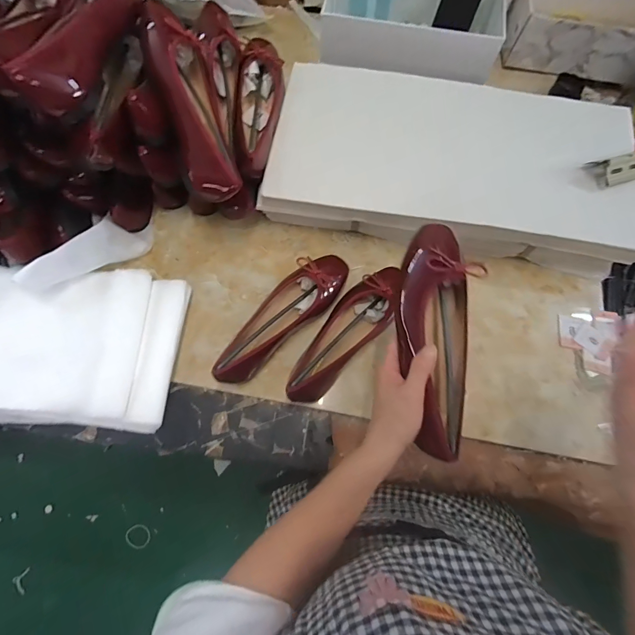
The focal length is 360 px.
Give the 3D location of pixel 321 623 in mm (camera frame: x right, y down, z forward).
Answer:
(3, 218, 255)

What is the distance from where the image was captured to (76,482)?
1098mm

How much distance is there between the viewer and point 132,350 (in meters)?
0.480

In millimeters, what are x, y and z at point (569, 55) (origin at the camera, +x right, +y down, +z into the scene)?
(465, -484, 663)

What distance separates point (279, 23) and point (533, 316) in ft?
2.429

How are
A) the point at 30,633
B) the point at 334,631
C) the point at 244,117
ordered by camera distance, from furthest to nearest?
the point at 30,633 → the point at 244,117 → the point at 334,631

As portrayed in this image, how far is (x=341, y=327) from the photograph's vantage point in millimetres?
495

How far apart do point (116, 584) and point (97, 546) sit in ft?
0.389

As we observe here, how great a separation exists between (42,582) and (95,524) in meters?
0.199

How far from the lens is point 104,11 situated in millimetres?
401

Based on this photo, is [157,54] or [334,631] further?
[157,54]

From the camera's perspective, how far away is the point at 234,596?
0.305 metres

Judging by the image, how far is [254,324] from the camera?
0.491 meters

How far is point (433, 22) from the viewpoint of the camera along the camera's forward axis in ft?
2.266

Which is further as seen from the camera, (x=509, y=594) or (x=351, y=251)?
(x=351, y=251)

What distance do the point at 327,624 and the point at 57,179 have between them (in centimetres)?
61.3

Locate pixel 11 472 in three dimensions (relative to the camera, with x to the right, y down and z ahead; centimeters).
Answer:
(-96.5, 48.9, 113.2)

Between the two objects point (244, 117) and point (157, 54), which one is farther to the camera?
point (244, 117)

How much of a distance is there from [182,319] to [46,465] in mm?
1006

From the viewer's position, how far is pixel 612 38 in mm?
647

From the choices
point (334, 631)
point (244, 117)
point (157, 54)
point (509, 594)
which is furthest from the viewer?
point (244, 117)

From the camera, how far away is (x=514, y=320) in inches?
21.23

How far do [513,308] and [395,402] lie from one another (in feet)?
0.999
